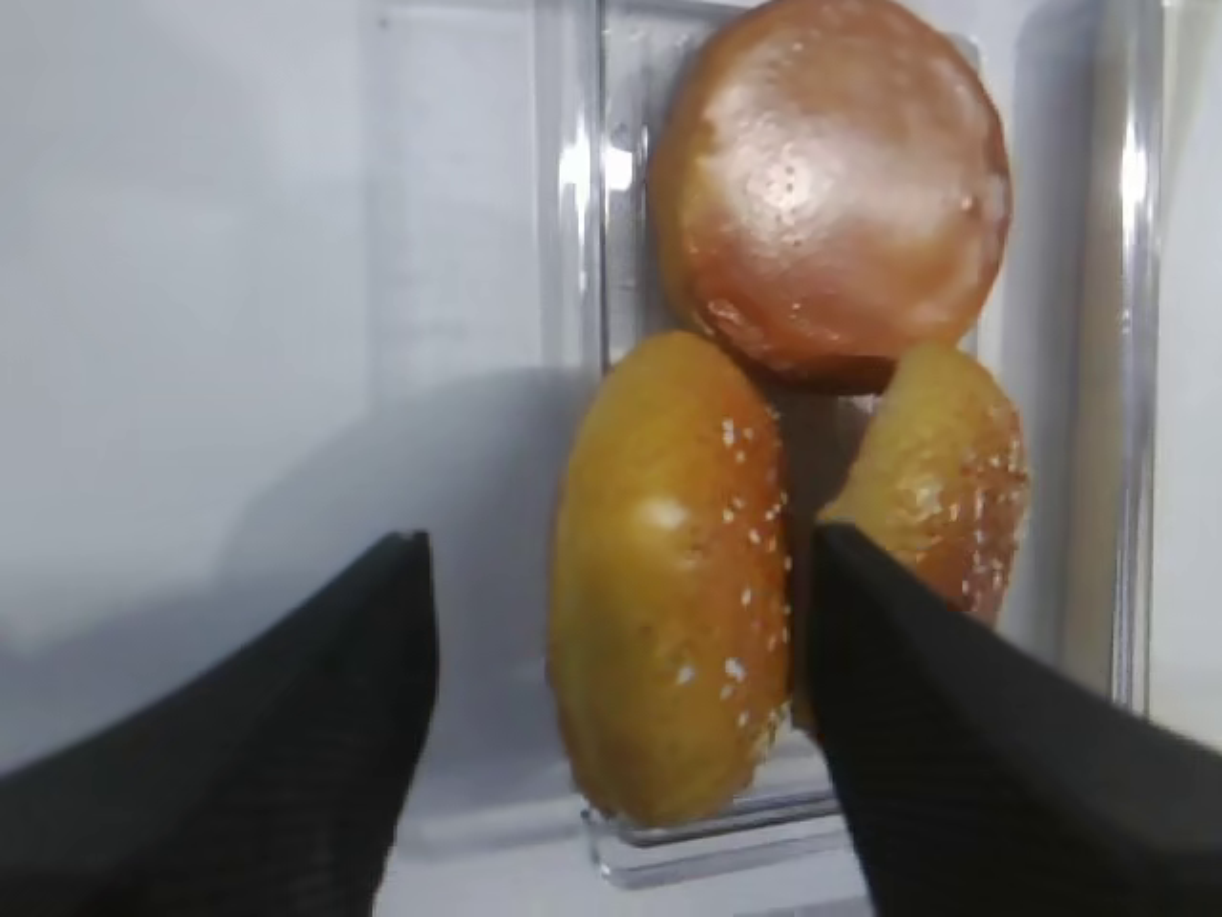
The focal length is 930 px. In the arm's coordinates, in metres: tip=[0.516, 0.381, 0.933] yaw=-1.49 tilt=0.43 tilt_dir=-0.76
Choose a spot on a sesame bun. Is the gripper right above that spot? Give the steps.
Sesame bun: pixel (671, 572)
Where the gripper would land: (573, 588)
Offset right in the image: about 0.014 m
Offset up in the image: about 0.002 m
Image right, in the arm's axes = (cos(yaw), sin(yaw)) = (cos(-1.49), sin(-1.49)) = (0.081, -0.997)
Image up, in the arm's axes = (-sin(yaw), cos(yaw)) = (0.997, 0.081)
Move = offset right * image right + offset up * image up = 0.014 * (0.081, -0.997) + 0.002 * (0.997, 0.081) = (0.003, -0.014) m
New position = tip + move = (0.516, 0.381) + (0.003, -0.014) = (0.519, 0.367) m
Length of the move = sqrt(0.003^2 + (-0.014)^2) = 0.014 m
Lined up (within 0.02 m)? 0.014 < 0.02, so yes
